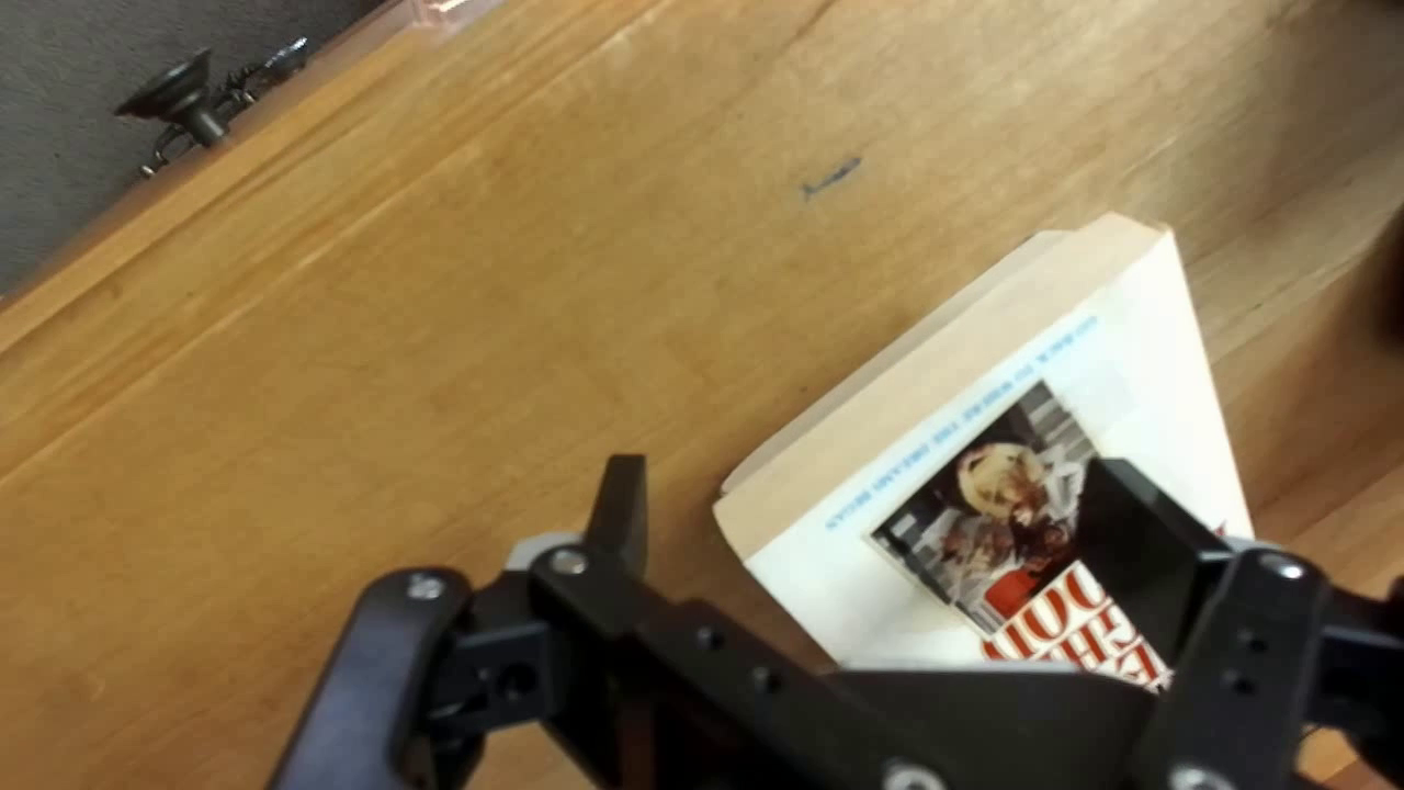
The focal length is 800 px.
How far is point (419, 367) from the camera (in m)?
0.168
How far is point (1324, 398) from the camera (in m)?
0.276
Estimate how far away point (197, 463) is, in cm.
16.2
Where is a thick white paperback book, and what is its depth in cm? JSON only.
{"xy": [816, 586], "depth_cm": 17.3}
